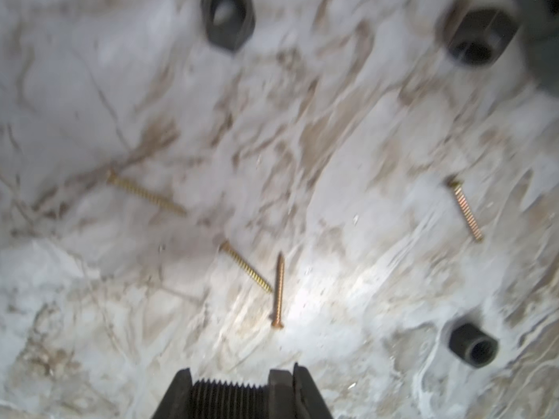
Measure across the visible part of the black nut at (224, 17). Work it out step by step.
Real size ~ 2.1 cm
Endpoints: (203, 20), (254, 14)
Size in pixels = sqrt((254 - 203)**2 + (20 - 14)**2) = 51 px
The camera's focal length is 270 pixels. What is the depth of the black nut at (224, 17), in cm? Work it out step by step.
Depth = focal length * real size / size in pixels = 270 * 2.1 / 51 = 11.1 cm
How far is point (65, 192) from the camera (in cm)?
12.8
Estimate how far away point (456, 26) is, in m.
0.126
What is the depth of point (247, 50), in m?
0.121
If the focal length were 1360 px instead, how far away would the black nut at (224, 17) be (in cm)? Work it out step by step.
Depth = focal length * real size / size in pixels = 1360 * 2.1 / 51 = 56.0 cm
